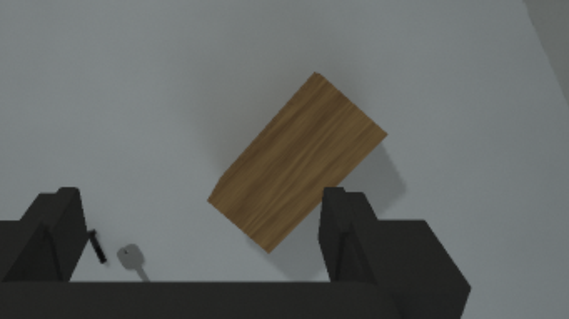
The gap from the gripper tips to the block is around 4.5 inches.
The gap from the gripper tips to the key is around 8.6 inches.
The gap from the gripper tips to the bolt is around 8.8 inches.
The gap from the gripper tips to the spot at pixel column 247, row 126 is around 6.7 inches.
